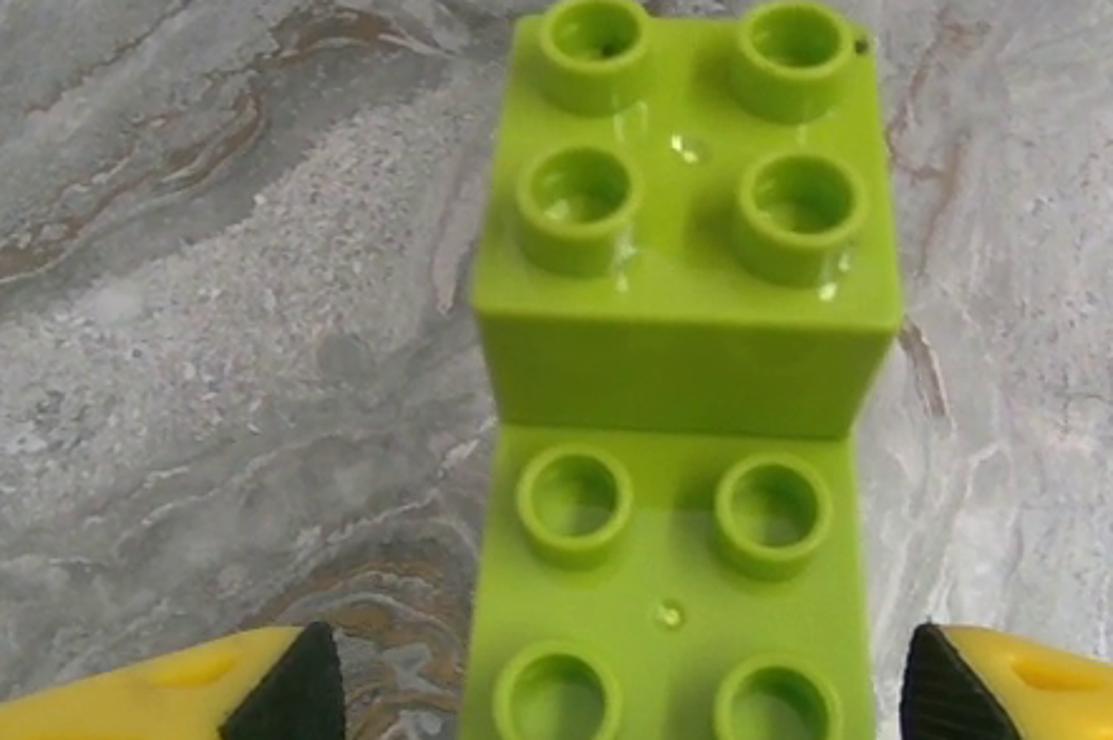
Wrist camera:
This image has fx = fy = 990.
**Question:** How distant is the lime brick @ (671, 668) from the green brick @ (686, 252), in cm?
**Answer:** 3.1 cm.

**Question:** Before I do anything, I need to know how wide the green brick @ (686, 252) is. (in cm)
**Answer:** 3.1 cm.

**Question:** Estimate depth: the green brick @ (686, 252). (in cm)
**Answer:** 7.5 cm.

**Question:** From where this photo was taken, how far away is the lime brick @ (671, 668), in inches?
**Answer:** 2.9 in.

